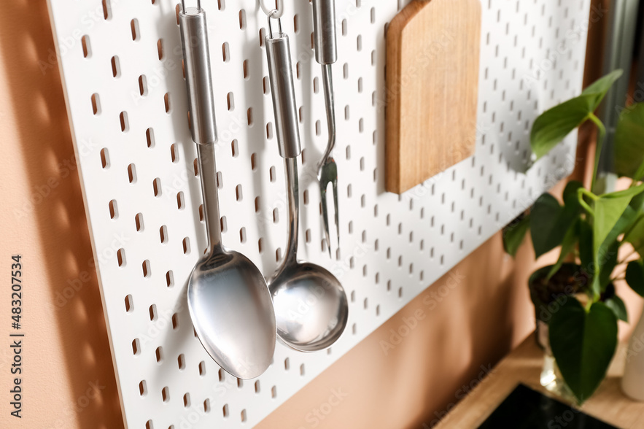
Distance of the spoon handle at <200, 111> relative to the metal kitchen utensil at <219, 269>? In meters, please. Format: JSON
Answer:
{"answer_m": 0.141}
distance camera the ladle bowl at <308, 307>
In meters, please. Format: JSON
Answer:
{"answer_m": 0.945}
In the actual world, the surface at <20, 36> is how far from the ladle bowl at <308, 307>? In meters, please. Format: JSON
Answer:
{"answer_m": 0.347}
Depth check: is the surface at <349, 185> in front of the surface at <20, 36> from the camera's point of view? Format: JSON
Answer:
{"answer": false}
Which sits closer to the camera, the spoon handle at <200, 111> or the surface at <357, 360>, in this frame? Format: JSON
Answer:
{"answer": "spoon handle at <200, 111>"}
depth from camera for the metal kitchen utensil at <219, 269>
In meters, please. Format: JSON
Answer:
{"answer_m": 0.871}
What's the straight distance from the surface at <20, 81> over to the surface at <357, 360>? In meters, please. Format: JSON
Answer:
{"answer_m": 0.510}
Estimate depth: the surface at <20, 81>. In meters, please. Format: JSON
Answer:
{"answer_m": 0.761}
